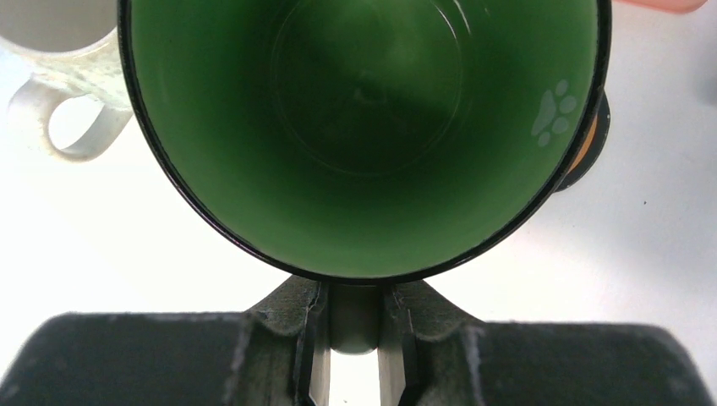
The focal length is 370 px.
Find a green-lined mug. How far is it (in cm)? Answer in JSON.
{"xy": [364, 126], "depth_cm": 13.5}
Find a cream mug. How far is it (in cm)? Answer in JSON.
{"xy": [58, 33], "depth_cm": 15.4}
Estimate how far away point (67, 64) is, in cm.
14.8
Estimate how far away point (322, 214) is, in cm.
11.2
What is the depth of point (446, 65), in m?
0.127
